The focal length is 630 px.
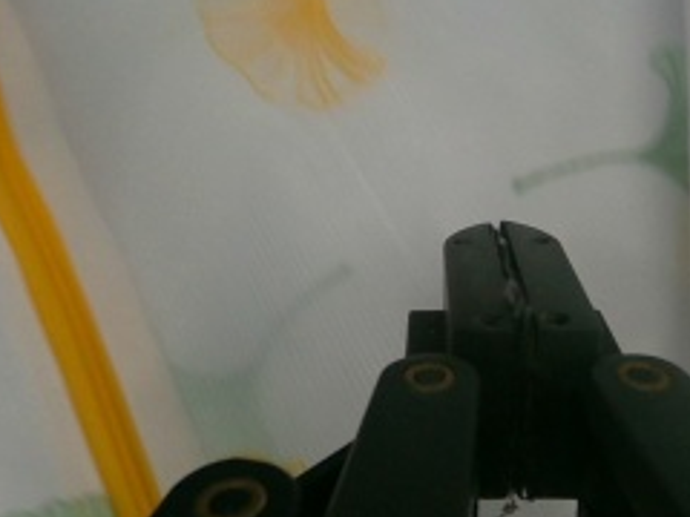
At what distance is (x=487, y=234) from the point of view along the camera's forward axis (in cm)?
10.6

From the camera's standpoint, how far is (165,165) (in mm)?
161

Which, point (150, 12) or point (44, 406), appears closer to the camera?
point (44, 406)

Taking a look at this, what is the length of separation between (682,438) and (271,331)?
0.098 metres

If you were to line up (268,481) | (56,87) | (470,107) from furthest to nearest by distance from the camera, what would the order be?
(56,87) → (470,107) → (268,481)

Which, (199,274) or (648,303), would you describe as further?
(199,274)

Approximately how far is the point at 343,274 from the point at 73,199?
0.234 feet

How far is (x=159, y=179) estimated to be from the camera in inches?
6.32

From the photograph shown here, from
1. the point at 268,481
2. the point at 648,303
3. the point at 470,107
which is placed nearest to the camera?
the point at 268,481

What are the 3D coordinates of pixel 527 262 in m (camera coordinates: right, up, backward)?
(0.027, -0.001, -0.090)

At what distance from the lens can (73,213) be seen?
0.163 metres

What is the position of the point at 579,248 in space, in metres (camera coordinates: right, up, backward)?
(0.051, 0.002, -0.130)

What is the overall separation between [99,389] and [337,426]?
0.179ft

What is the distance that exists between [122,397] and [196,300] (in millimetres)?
26

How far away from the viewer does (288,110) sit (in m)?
0.158

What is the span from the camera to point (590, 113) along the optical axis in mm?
138

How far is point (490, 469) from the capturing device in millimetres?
77

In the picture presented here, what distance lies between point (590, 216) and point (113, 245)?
0.364 feet

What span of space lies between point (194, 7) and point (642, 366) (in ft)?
0.498

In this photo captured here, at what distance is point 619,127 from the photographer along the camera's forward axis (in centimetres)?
13.5

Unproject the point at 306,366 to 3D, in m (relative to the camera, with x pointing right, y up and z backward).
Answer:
(-0.008, -0.023, -0.138)

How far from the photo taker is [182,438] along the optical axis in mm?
140

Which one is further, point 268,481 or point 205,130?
point 205,130
